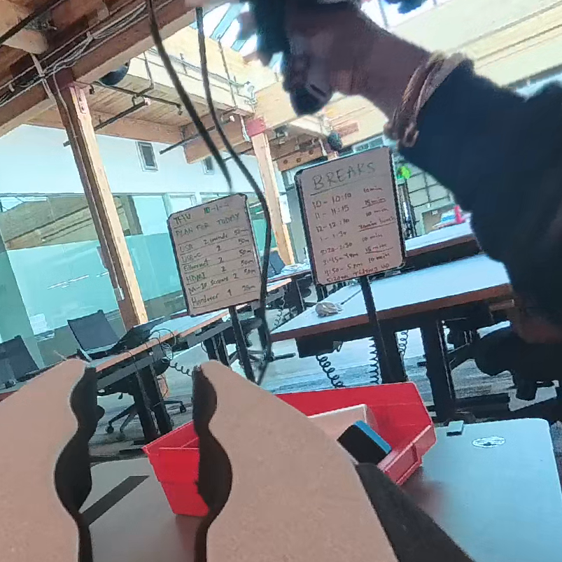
Q: Determine the distance from the red bin near 399,413 to the spot at 96,453. (Unit: meters)
A: ~3.61 m
Q: Find the depth of the red bin near 399,413. (Unit: meters)
A: ~0.74 m
Q: Determine whether the spot at 55,81 is positioned at a distance of less than 2.5 m from the camera.
A: No
Q: Can you tell if the spot at 546,241 is closer to the camera than the spot at 118,369?
A: Yes
Q: In this picture, how far from the camera is the spot at 104,438? (Unit: meters)
A: ~4.18 m
Q: Quick one: the spot at 205,474 nearer the lens than the spot at 96,453?
A: Yes
Q: Straight-line distance, the spot at 104,438 to the spot at 55,81? (Unit: meters)
A: ~3.12 m
